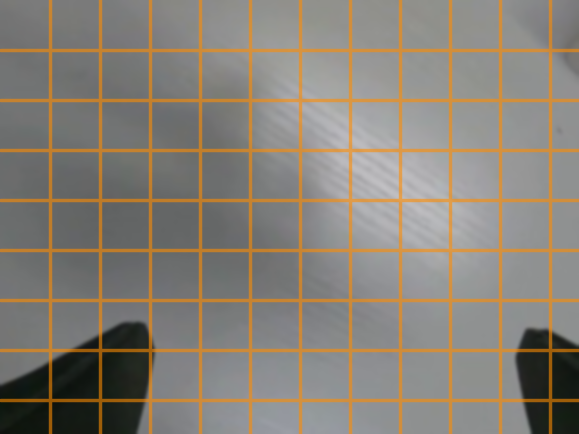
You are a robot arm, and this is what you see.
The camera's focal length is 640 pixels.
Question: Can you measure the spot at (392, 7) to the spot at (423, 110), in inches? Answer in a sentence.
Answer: It's about 1.9 in.

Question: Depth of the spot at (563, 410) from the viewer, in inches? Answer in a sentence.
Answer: The camera is 4.5 in from the spot at (563, 410).

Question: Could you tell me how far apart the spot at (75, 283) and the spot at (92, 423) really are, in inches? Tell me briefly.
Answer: About 7.8 in, straight-line.

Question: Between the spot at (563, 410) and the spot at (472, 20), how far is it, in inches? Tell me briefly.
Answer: Estimated: 9.0 in.

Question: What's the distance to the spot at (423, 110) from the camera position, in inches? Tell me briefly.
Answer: Close to 12.0 in.

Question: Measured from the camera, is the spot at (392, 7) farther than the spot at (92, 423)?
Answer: yes

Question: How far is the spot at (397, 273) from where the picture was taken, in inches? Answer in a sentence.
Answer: That's 12.5 in.

